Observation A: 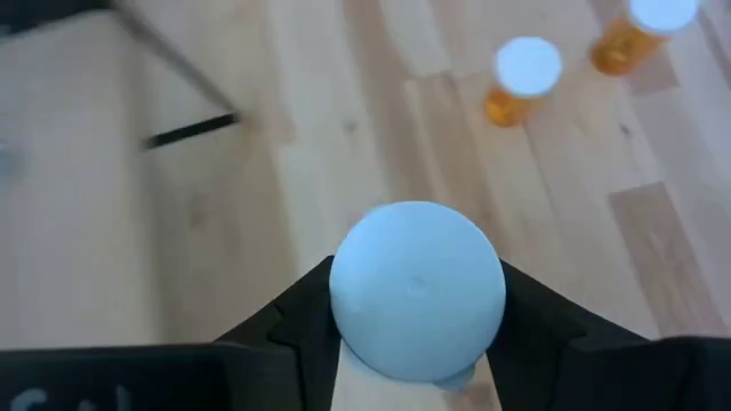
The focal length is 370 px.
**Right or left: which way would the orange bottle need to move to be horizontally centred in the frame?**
left

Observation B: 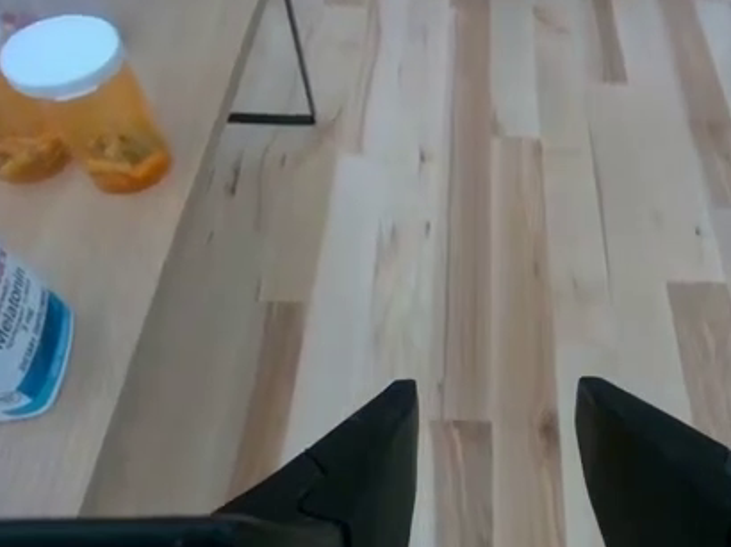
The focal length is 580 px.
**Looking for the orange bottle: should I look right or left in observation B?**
left

